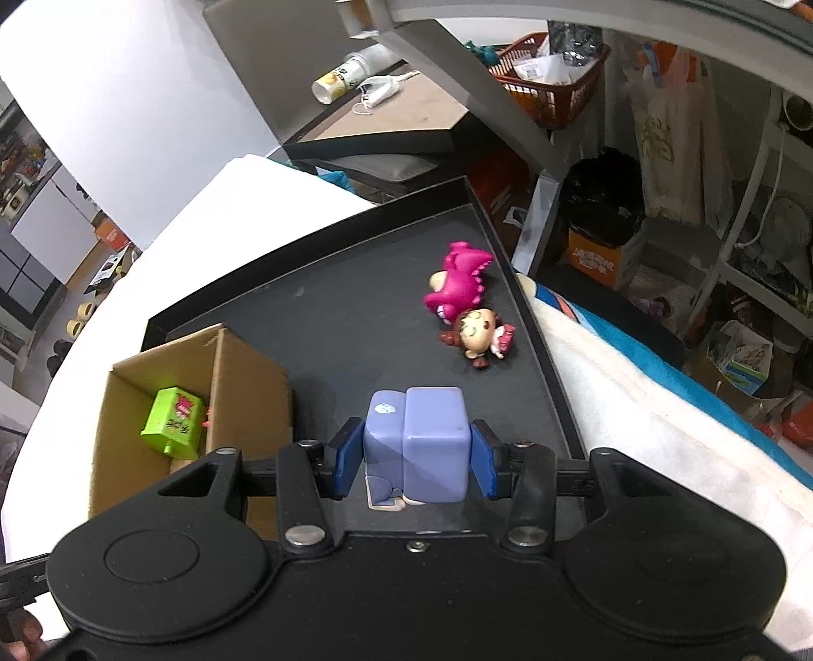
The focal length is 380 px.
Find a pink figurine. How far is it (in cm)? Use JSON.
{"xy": [464, 258], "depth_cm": 27.5}
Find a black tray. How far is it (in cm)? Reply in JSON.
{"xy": [331, 304], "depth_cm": 33.1}
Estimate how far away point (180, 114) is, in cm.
108.2
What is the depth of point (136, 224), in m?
1.19
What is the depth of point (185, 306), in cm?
37.2
